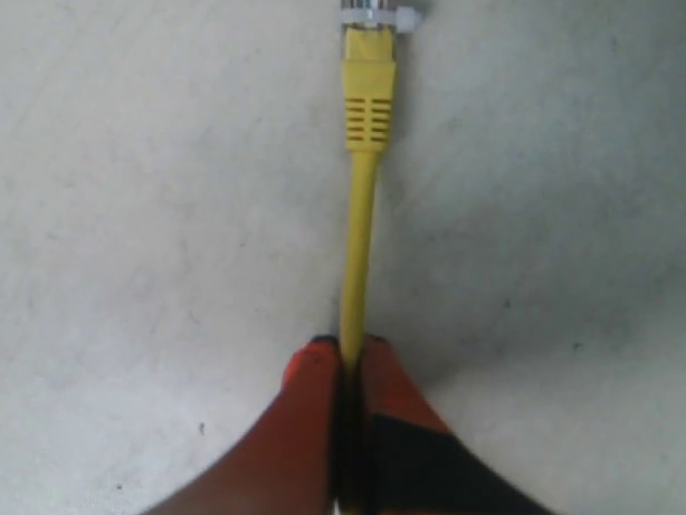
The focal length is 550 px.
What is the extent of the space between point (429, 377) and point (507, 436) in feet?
0.07

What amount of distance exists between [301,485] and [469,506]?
0.064 ft

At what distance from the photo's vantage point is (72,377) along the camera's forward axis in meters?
0.13

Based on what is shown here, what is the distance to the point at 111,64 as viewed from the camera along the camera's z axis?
124 millimetres

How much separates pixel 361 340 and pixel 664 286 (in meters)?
0.07

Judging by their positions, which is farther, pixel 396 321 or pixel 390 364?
pixel 396 321

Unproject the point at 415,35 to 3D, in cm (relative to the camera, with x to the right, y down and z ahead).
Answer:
(1.6, -5.0, 12.1)

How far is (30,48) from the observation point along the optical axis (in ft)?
0.41

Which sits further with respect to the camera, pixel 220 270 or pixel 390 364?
pixel 220 270

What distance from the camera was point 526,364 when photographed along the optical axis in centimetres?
12.8

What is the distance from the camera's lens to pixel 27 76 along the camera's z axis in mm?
126

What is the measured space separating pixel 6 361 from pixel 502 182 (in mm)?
123

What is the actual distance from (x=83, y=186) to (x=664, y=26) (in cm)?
13.5

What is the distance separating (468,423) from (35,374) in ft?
0.34

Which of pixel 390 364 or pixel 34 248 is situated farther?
pixel 34 248

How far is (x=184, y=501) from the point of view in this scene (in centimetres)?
6.3

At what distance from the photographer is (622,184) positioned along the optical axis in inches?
4.83

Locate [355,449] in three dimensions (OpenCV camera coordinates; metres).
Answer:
(0.002, 0.036, 0.107)

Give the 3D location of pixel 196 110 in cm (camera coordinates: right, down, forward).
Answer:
(-3.4, -3.4, 12.5)

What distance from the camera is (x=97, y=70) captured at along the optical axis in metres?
0.12

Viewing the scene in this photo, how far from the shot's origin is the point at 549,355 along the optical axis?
0.419 feet
